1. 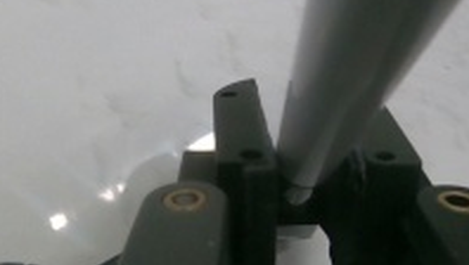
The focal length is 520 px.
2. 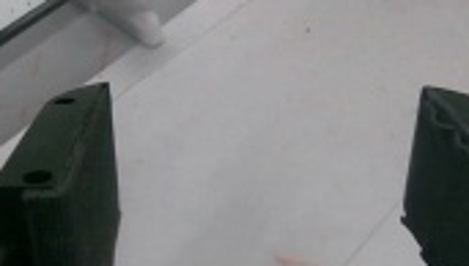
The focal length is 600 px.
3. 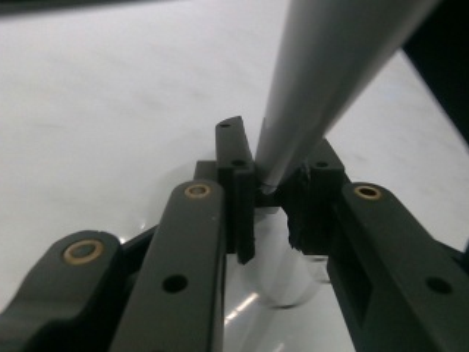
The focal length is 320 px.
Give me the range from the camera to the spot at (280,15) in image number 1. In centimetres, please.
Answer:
14.6
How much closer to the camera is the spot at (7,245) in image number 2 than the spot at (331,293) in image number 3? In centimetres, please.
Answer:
4.1
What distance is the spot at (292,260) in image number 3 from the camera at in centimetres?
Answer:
12.0
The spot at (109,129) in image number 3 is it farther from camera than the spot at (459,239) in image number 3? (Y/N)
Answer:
N
